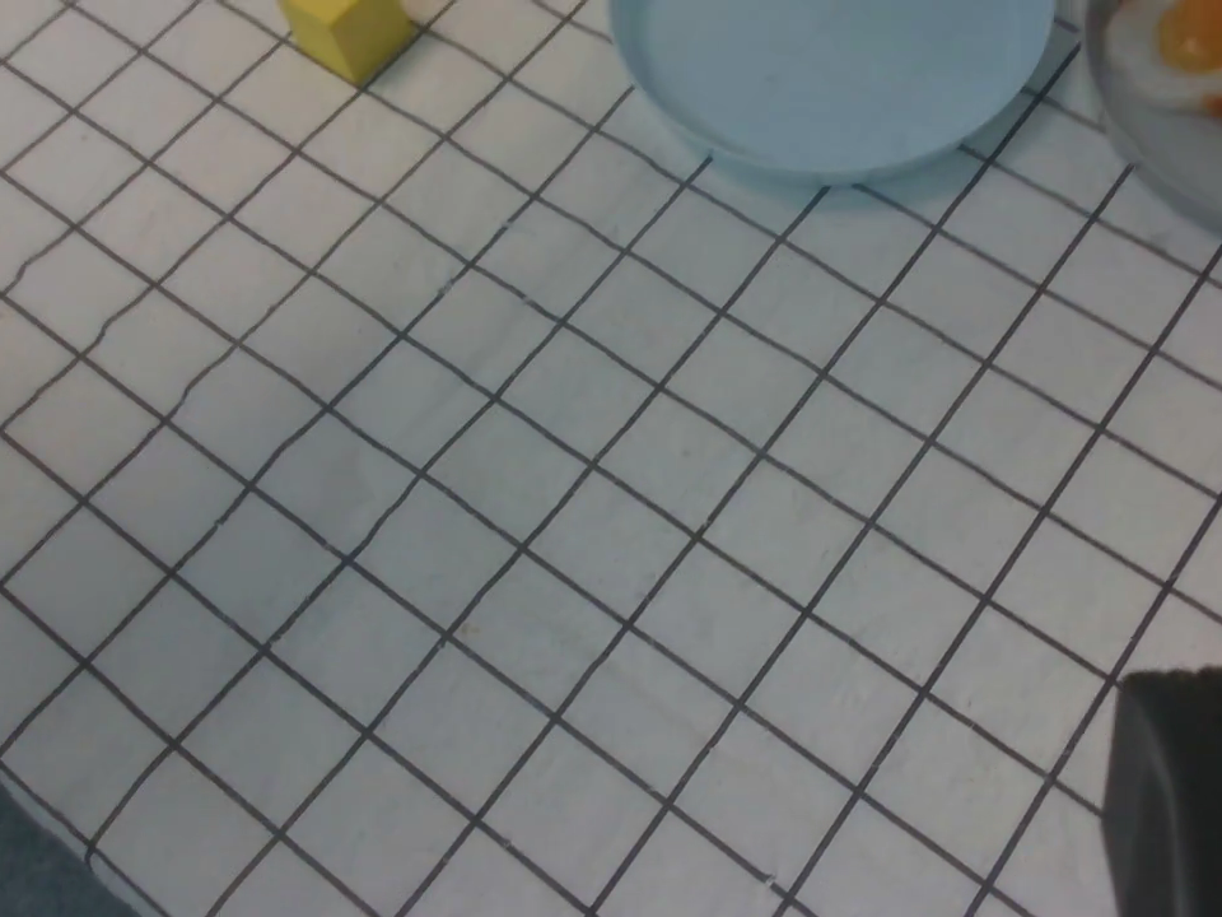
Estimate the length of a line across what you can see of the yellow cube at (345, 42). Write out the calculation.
Real size ≈ 4.6 cm
Edge pixels: (295, 42), (406, 42)
Size in the image = 406 - 295 = 111 px
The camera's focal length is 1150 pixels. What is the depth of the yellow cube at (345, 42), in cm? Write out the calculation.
Depth = focal length × real size / size in the image = 1150 × 4.6 / 111 = 47.7 cm
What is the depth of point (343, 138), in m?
0.494
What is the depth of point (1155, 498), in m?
0.416
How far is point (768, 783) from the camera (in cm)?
38.1
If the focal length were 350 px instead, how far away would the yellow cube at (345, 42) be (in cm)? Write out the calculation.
Depth = focal length × real size / size in the image = 350 × 4.6 / 111 = 14.5 cm
